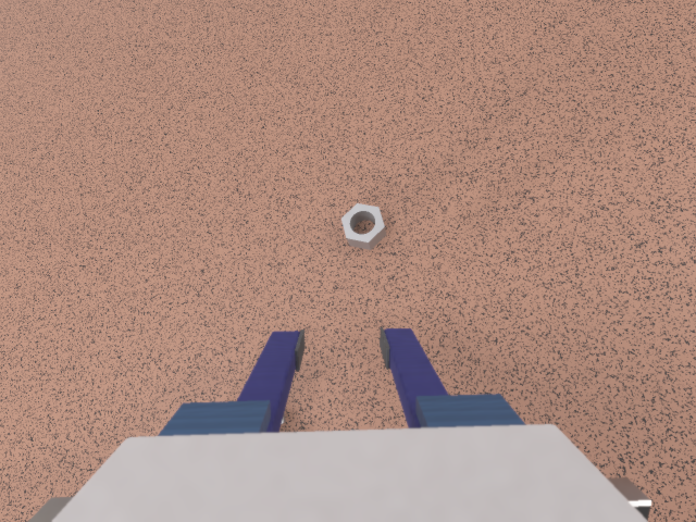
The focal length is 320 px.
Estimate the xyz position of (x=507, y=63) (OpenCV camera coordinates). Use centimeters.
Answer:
(12.1, -15.0, 24.2)

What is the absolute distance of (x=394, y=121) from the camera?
0.24 metres

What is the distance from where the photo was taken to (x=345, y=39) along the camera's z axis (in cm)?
28.5

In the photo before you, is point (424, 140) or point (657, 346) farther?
point (424, 140)

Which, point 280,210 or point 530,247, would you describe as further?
point 280,210

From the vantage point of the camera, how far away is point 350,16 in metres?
0.29

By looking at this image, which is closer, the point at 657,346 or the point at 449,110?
the point at 657,346

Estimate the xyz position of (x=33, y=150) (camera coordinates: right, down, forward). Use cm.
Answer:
(-31.6, -11.1, 31.9)

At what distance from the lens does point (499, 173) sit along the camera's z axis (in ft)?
0.70

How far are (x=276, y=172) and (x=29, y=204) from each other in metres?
0.24

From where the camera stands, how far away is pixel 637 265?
179 mm

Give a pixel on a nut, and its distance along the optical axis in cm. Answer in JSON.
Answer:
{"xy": [359, 216], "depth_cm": 21.5}

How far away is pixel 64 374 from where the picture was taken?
227 mm

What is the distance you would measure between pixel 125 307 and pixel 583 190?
0.32 meters

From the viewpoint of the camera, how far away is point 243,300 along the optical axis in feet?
0.72

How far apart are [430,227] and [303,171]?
0.348ft

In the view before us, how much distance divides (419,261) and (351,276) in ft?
0.15

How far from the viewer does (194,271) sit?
0.23m
